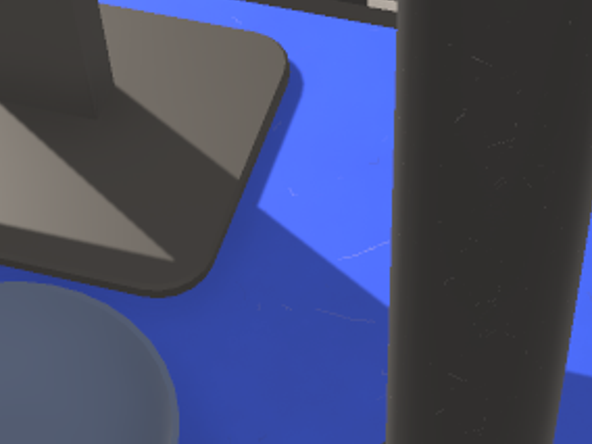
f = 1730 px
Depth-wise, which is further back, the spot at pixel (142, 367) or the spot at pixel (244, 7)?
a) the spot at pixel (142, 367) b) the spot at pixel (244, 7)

b

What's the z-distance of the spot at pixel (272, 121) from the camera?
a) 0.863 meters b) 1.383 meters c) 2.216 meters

a

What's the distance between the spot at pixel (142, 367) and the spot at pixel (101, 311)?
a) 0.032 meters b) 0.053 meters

a

